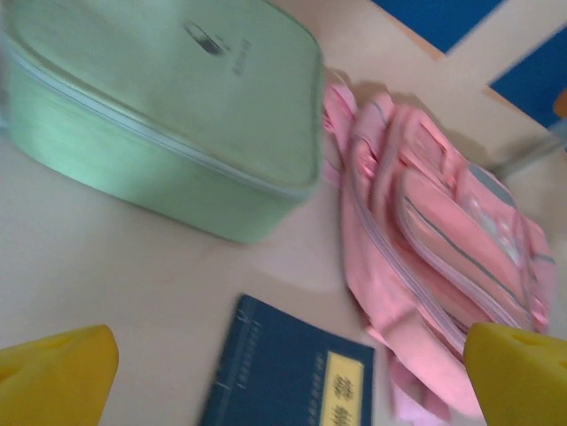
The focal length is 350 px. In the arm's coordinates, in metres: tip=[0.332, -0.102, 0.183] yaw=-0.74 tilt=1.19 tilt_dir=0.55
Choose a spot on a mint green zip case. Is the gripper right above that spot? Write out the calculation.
Mint green zip case: at (168, 115)
Where the gripper would land: (132, 416)
Gap right in the image ≈ -0.040 m (measured parallel to the ground, though from here the point appears right of the landing spot)
Gap up in the image ≈ 0.150 m
Image right, in the arm's axes = (cos(yaw), sin(yaw)) = (cos(-0.74), sin(-0.74)) = (0.738, -0.674)
Image up, in the arm's axes = (-sin(yaw), cos(yaw)) = (0.674, 0.738)
Move = gap right × image right + gap up × image up = -0.040 × (0.738, -0.674) + 0.150 × (0.674, 0.738) = (0.072, 0.138) m
New position = tip + move = (0.332, -0.102) + (0.072, 0.138) = (0.404, 0.036) m
Length of the move = √(0.072² + 0.138²) = 0.156 m
Lined up (within 0.02 m)? 0.156 ≥ 0.02, so no
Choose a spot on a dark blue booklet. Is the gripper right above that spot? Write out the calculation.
Dark blue booklet: at (283, 382)
Where the gripper would land: (132, 416)
Gap right in the image ≈ 0.100 m
Gap up in the image ≈ 0.029 m
Image right, in the arm's axes = (cos(yaw), sin(yaw)) = (cos(-0.74), sin(-0.74)) = (0.738, -0.674)
Image up, in the arm's axes = (-sin(yaw), cos(yaw)) = (0.674, 0.738)
Move = gap right × image right + gap up × image up = 0.100 × (0.738, -0.674) + 0.029 × (0.674, 0.738) = (0.093, -0.046) m
New position = tip + move = (0.332, -0.102) + (0.093, -0.046) = (0.425, -0.148) m
Length of the move = √(0.093² + (-0.046)²) = 0.104 m
Lined up (within 0.02 m)? 0.104 ≥ 0.02, so no
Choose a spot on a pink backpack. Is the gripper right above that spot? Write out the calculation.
Pink backpack: at (434, 248)
Where the gripper would land: (132, 416)
Gap right in the image ≈ 0.245 m
Gap up in the image ≈ 0.160 m
Image right, in the arm's axes = (cos(yaw), sin(yaw)) = (cos(-0.74), sin(-0.74)) = (0.738, -0.674)
Image up, in the arm's axes = (-sin(yaw), cos(yaw)) = (0.674, 0.738)
Move = gap right × image right + gap up × image up = 0.245 × (0.738, -0.674) + 0.160 × (0.674, 0.738) = (0.289, -0.047) m
New position = tip + move = (0.332, -0.102) + (0.289, -0.047) = (0.621, -0.149) m
Length of the move = √(0.289² + (-0.047)²) = 0.293 m
Lined up (within 0.02 m)? 0.293 ≥ 0.02, so no
